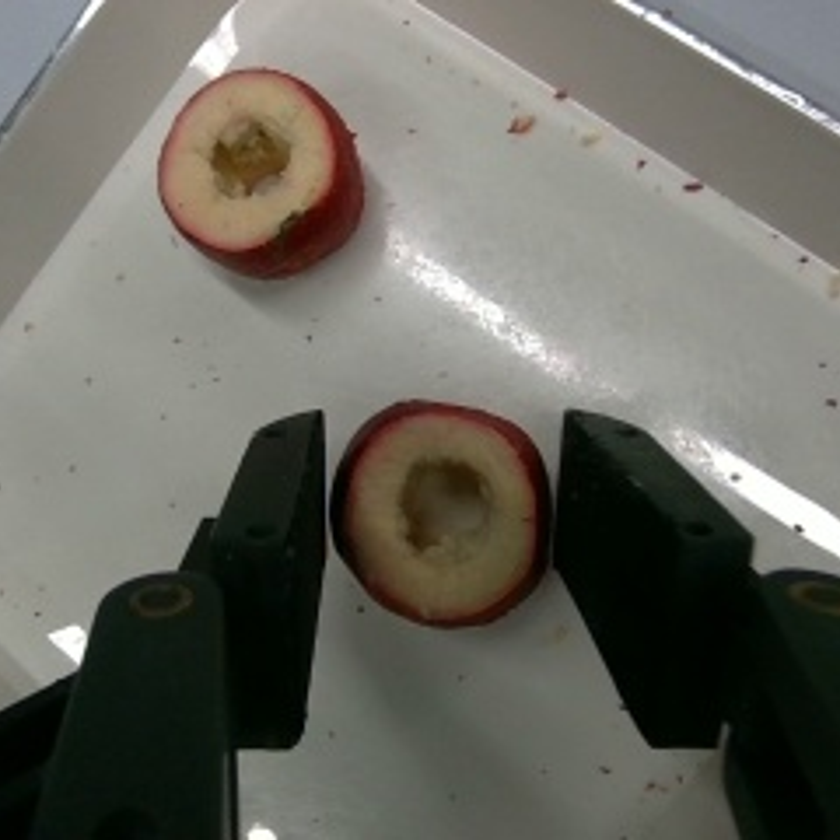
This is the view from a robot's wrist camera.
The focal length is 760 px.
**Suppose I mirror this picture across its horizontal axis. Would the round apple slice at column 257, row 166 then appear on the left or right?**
Left.

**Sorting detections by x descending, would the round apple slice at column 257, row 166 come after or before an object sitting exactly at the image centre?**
After.

